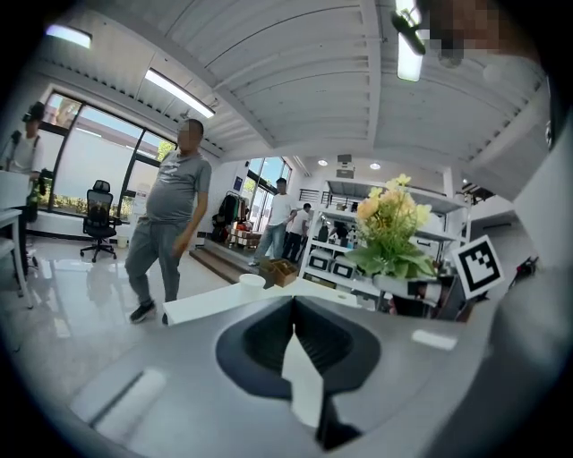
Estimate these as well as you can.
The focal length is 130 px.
**7 m: is the spot at pixel column 230, row 144 farther than that from the camera? Answer yes or no.**
No.

**Is the spot at pixel column 231, row 162 nearer than 6 m to the camera or not? Answer yes or no.**
Yes.

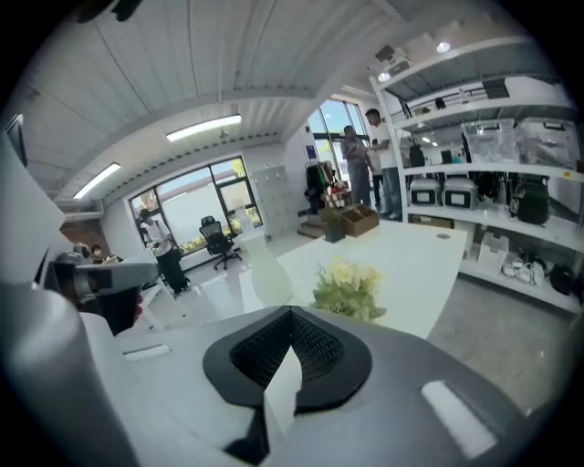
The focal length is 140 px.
**0.042 m: is the spot at pixel column 304, row 341 farther than that from the camera? Answer yes or no.**
Yes.

**Is the spot at pixel column 288, row 222 nearer than 2 m to the camera or not? Answer yes or no.**
No.

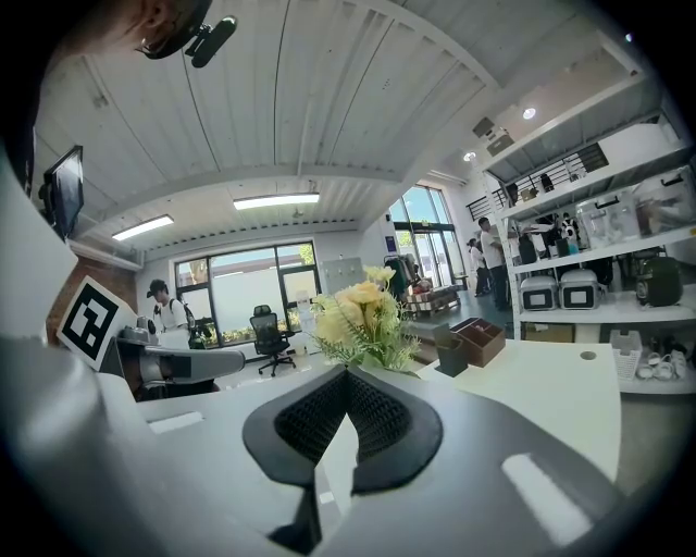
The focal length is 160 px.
**11 m: is the spot at pixel column 398, row 226 farther than that from the camera? Answer yes or no.**
No.

**Is the spot at pixel column 232, row 169 nearer than 3 m to the camera or not? Answer yes or no.**
Yes.

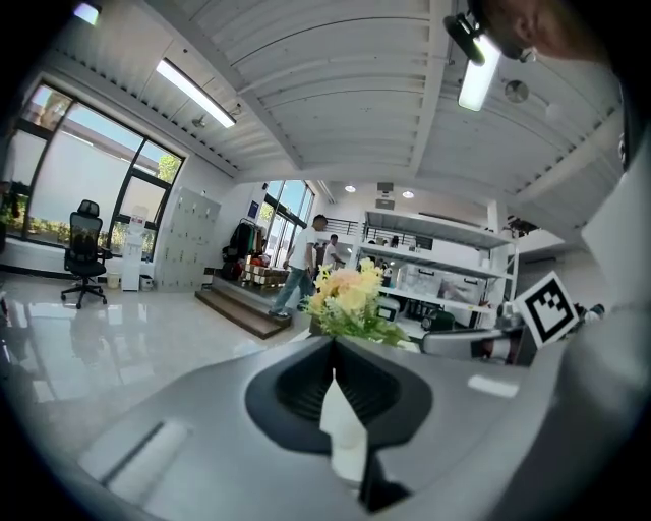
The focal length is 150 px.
**3 m: is the spot at pixel column 430, row 322 farther than that from the camera? Answer yes or no.**
No.

**Is the spot at pixel column 211, row 213 nearer than 4 m to the camera or not? Answer yes or no.**
Yes.

